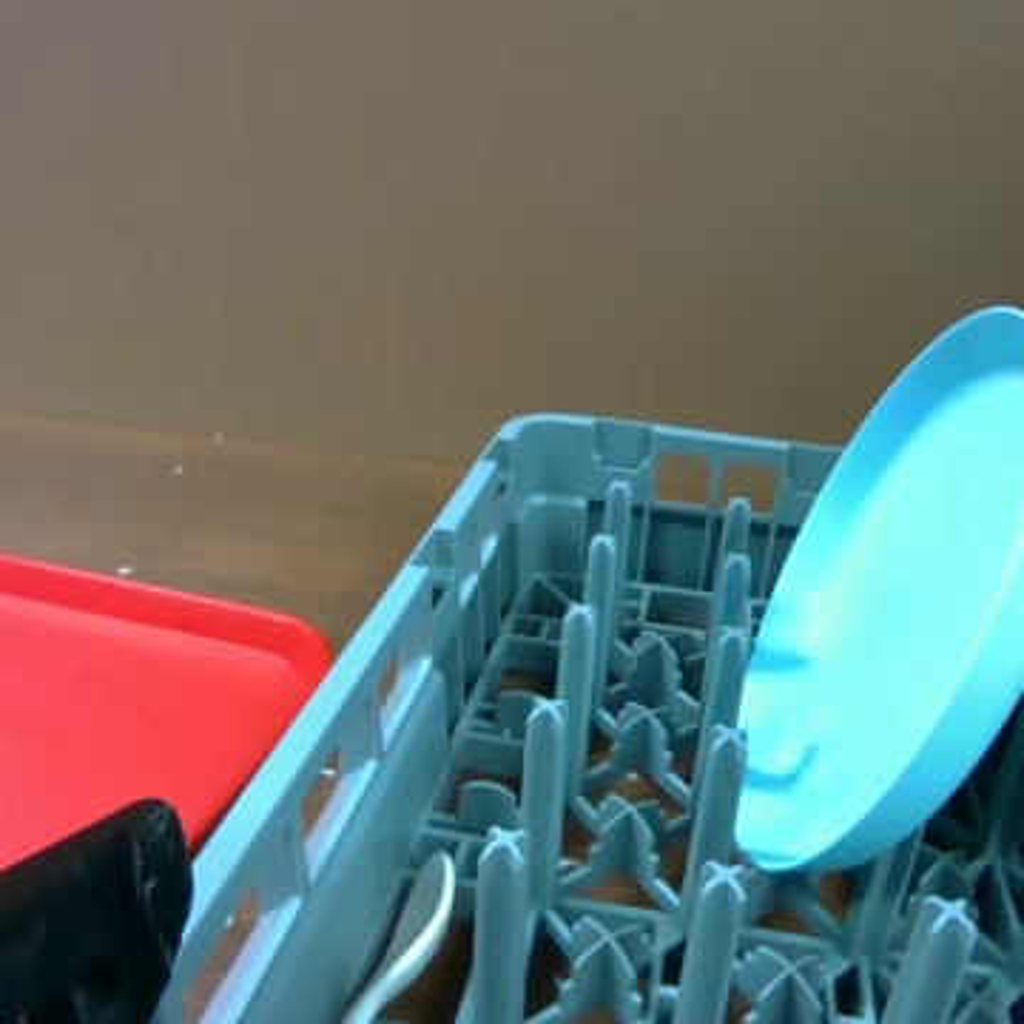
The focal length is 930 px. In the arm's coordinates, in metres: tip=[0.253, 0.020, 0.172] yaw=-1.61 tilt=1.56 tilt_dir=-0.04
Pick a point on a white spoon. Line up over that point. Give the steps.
White spoon: at (411, 925)
Going straight down, the gripper lands: below the image
Offset right in the image ≈ -0.051 m
Offset up in the image ≈ 0.126 m
Image right, in the arm's axes = (cos(yaw), sin(yaw)) = (cos(-1.61), sin(-1.61)) = (-0.039, -0.999)
Image up, in the arm's axes = (-sin(yaw), cos(yaw)) = (0.999, -0.039)
Move = offset right × image right + offset up × image up = -0.051 × (-0.039, -0.999) + 0.126 × (0.999, -0.039) = (0.128, 0.046) m
Target = tip + move = (0.253, 0.020) + (0.128, 0.046) = (0.381, 0.066) m
Distance to move = √(0.128² + 0.046²) = 0.136 m
Lined up before moving (within 0.02 m)? 0.136 ≥ 0.02, so no
